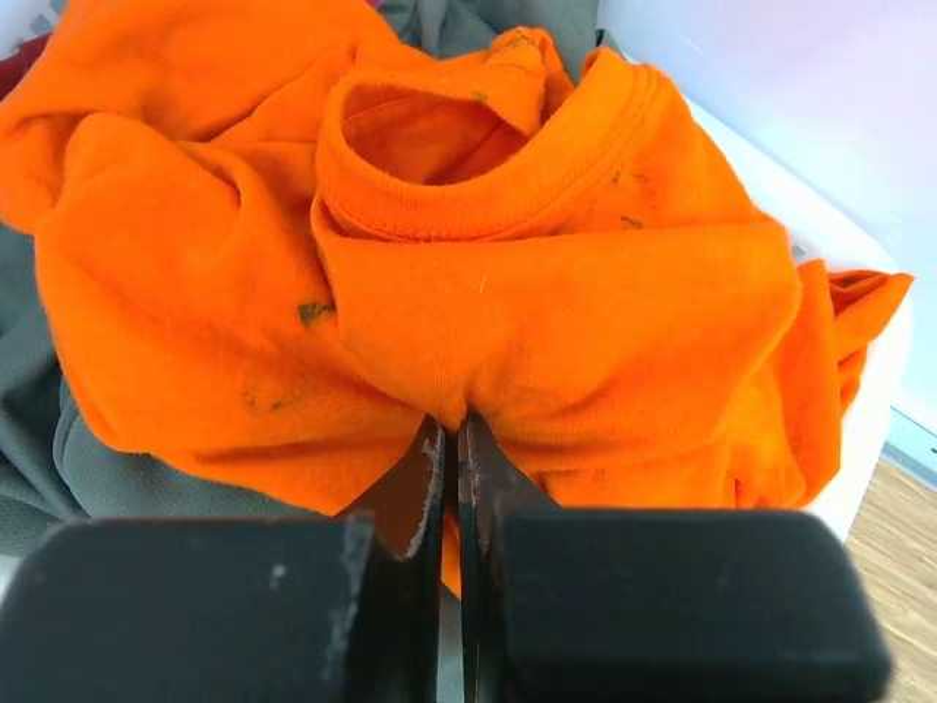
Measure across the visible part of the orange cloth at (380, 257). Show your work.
Real span ≈ 16.8 cm
Endpoints: (37, 257), (789, 257)
Span in the image = 789 − 37 = 752 px
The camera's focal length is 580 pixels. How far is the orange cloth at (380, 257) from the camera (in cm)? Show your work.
Depth = focal length × real span / span in the image = 580 × 16.8 / 752 = 13.0 cm
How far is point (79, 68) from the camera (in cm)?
13.9
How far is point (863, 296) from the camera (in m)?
0.221
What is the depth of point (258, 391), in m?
0.130
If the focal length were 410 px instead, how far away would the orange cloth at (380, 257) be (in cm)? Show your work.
Depth = focal length × real span / span in the image = 410 × 16.8 / 752 = 9.2 cm
